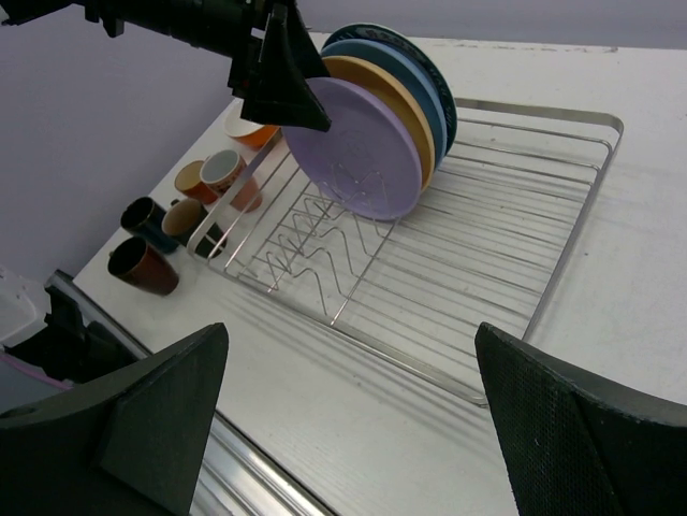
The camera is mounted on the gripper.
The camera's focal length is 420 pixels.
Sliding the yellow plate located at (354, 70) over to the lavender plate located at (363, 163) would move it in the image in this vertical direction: down.
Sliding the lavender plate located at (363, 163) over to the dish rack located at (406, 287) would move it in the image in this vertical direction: down.
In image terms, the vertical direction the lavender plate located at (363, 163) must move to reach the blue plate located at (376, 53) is up.
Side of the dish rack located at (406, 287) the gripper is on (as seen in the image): left
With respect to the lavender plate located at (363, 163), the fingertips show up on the left side of the frame.
